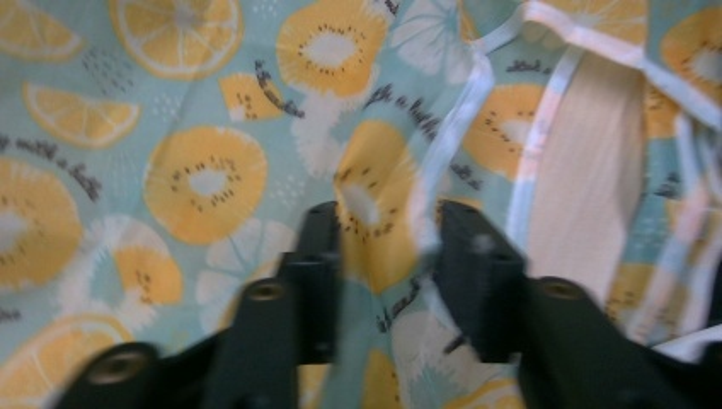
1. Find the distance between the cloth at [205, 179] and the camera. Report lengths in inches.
5.9
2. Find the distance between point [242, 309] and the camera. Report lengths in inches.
2.6
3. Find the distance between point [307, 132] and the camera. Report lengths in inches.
6.1
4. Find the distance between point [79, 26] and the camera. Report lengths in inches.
6.3
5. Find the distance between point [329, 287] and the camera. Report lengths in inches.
3.1
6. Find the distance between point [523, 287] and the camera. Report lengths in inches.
2.9
